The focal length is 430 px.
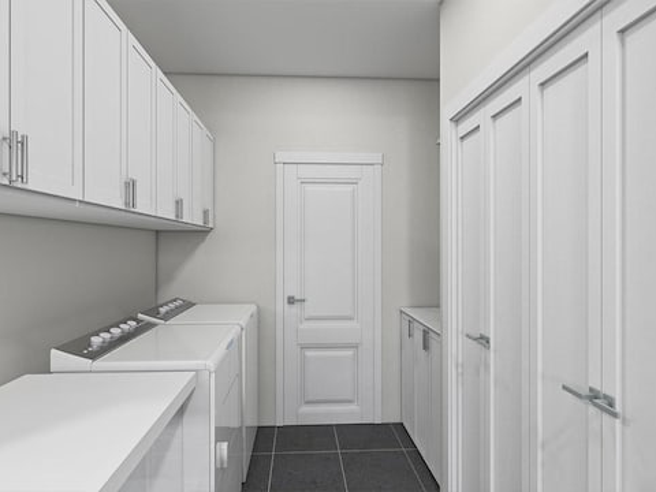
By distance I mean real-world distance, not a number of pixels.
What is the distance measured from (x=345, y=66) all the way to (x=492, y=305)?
6.89 ft

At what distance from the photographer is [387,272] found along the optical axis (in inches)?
131

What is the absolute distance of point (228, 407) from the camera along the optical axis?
1.88 meters

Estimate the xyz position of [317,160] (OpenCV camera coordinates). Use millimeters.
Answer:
(-80, -641, 3255)

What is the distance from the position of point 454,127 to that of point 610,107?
1.10 m

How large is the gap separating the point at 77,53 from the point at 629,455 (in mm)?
1775

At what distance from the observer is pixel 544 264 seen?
1.35 metres

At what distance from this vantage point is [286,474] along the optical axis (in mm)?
2545

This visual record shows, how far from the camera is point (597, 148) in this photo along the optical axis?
1.09 metres

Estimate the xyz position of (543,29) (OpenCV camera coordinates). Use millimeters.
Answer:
(627, -633, 1286)

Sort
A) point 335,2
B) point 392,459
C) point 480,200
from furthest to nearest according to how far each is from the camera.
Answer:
point 392,459 > point 335,2 > point 480,200

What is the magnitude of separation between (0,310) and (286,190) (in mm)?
2076

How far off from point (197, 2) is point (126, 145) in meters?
1.13

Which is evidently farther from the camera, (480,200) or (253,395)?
(253,395)

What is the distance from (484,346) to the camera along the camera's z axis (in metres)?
1.79

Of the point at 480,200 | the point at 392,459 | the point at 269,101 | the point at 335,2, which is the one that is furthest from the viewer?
the point at 269,101

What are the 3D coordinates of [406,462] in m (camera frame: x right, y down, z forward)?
(0.49, 1.35, 2.72)

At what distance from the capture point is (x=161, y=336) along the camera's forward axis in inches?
75.6

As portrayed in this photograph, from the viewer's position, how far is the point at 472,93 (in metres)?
1.82

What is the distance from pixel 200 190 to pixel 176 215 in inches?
22.1

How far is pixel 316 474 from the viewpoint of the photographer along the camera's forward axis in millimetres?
2546

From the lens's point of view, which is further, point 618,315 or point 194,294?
point 194,294

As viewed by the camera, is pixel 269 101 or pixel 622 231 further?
pixel 269 101
